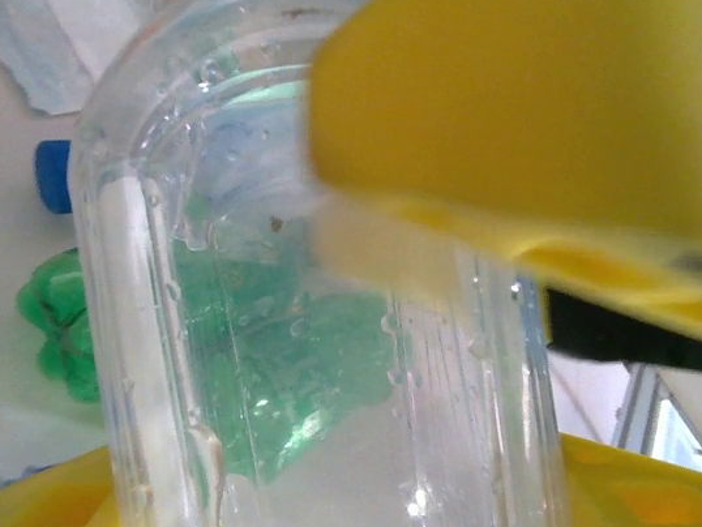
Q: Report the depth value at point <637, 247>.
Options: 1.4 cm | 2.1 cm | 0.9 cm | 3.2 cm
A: 3.2 cm
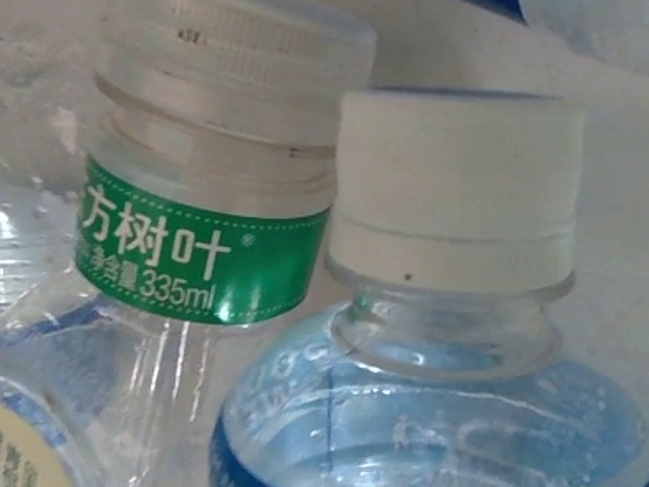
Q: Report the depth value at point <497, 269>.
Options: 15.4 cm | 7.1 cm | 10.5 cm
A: 7.1 cm
